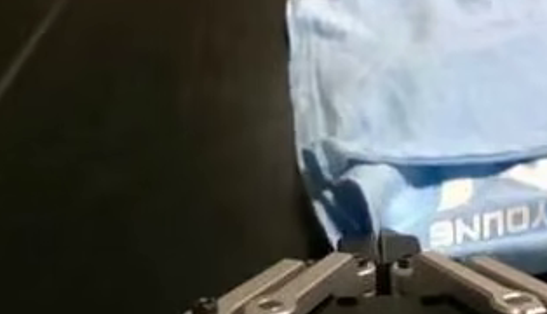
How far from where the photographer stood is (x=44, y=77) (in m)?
0.45

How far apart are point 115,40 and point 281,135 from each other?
208 mm

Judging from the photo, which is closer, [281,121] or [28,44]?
[281,121]

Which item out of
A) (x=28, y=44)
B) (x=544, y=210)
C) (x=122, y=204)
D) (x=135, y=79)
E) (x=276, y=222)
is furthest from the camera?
(x=28, y=44)

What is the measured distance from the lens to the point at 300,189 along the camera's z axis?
11.56 inches

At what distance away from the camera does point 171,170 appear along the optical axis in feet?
1.07

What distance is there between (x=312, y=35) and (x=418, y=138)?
0.14 meters

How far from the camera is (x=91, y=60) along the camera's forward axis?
1.498 feet

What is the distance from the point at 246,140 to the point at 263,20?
5.98 inches

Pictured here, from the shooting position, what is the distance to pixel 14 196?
1.122ft

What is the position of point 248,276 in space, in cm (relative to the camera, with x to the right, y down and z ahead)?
(-1.0, 5.1, 25.8)

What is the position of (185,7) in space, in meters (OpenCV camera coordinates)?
(-0.074, -0.128, 0.497)

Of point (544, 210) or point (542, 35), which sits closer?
point (544, 210)

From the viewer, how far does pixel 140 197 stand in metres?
0.32

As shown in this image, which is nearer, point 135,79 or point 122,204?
point 122,204

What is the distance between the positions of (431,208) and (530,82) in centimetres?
9.9

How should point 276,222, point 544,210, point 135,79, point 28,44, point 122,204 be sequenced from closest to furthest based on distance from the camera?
1. point 544,210
2. point 276,222
3. point 122,204
4. point 135,79
5. point 28,44

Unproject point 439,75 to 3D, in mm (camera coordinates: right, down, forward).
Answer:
(94, -46, 313)

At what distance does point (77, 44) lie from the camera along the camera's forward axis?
485 mm

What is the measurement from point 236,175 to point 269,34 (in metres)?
0.16

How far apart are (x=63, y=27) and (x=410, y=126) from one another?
0.35 meters

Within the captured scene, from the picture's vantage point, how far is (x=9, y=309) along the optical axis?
0.28 meters

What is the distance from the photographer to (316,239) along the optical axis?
0.27 metres
